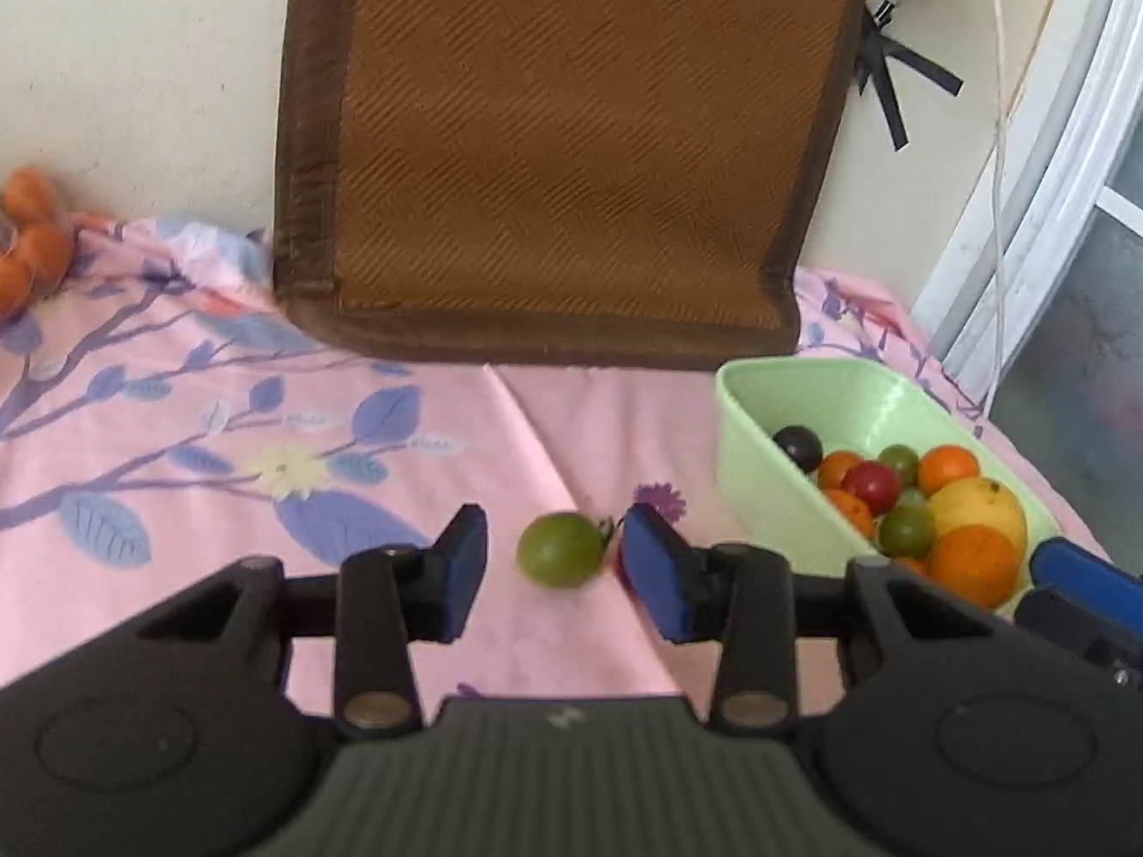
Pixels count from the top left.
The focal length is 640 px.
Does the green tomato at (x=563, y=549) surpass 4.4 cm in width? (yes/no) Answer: no
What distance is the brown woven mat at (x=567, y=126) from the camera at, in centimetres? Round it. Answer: about 37 cm
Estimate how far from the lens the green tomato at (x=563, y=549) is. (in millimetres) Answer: about 214 mm
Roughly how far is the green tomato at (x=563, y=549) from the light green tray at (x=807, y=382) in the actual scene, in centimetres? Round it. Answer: about 19 cm
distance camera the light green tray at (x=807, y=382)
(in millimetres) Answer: about 336 mm
